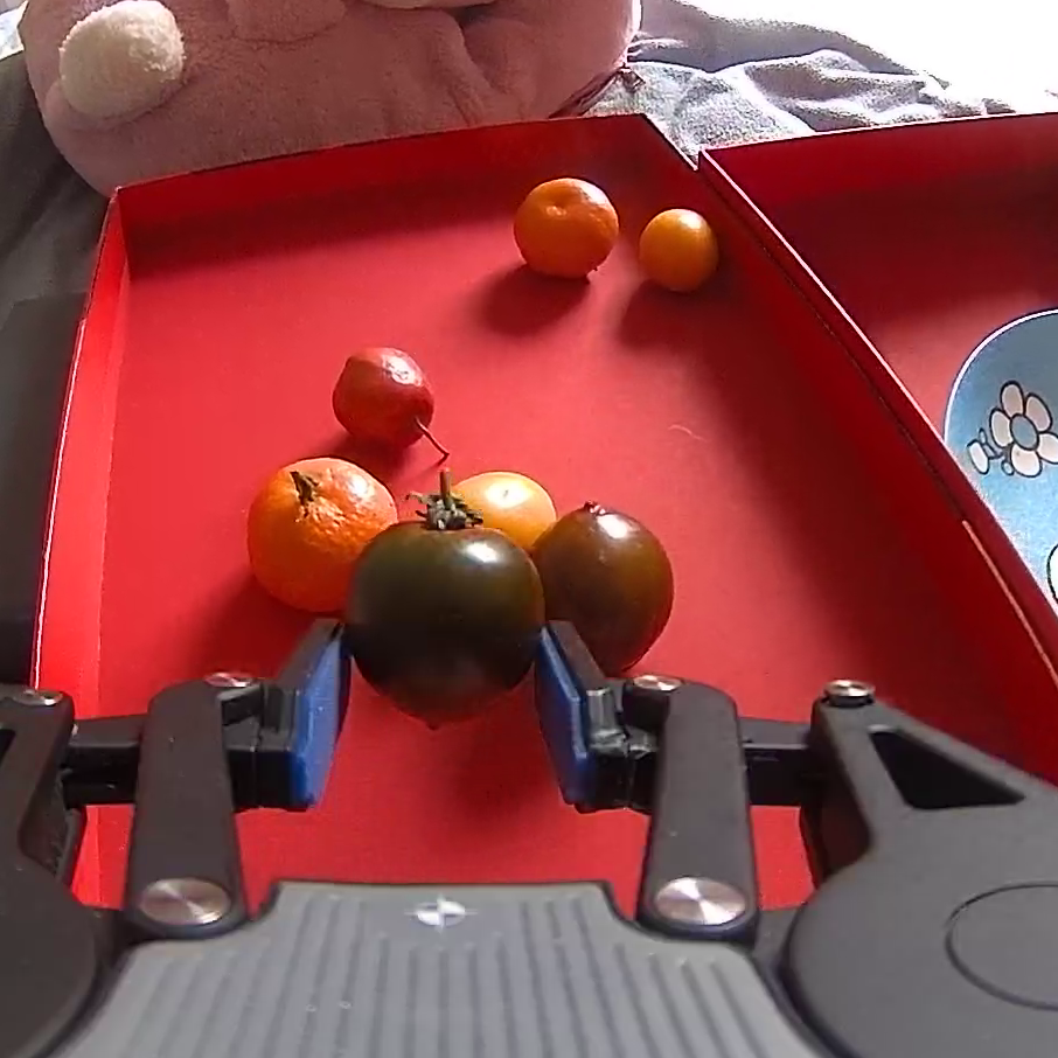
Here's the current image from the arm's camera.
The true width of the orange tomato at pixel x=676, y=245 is 3.1 cm.
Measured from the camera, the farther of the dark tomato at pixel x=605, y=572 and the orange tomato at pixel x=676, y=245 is the orange tomato.
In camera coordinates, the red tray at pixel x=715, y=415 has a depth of 27.9 cm.
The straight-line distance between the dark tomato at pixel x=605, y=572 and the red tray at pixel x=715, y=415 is 10.2 cm.
